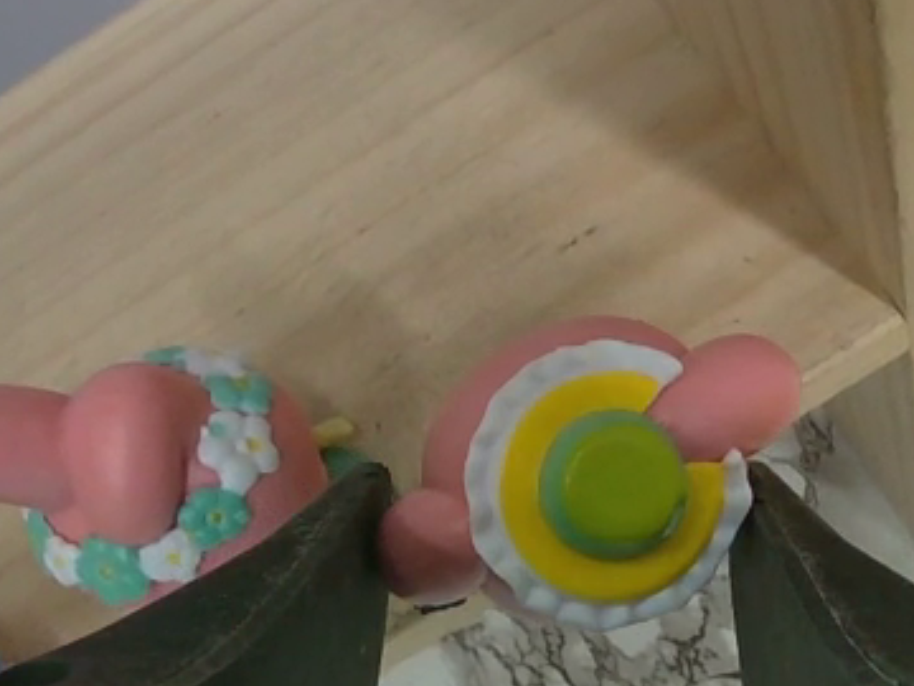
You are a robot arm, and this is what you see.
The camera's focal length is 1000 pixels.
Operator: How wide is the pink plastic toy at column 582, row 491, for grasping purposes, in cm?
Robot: 4.0 centimeters, roughly.
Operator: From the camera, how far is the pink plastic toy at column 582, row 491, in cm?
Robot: Approximately 11.0 centimeters.
